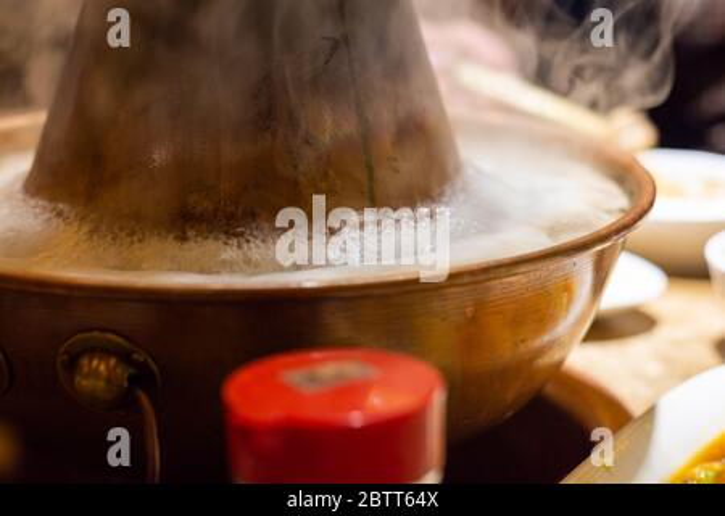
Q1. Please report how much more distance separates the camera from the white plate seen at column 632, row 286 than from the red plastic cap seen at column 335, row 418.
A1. The white plate seen at column 632, row 286 sits 39.2 centimetres further back.

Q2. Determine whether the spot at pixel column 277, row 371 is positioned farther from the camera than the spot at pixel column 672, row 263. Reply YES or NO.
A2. NO

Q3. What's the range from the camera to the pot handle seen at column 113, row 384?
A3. Maybe 55.1 centimetres.

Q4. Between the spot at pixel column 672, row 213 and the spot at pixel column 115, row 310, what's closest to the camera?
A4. the spot at pixel column 115, row 310

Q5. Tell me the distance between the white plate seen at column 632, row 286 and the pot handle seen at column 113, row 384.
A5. Just about 36.6 centimetres.

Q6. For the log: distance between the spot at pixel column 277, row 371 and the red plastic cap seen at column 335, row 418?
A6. Roughly 3.3 centimetres in a straight line.

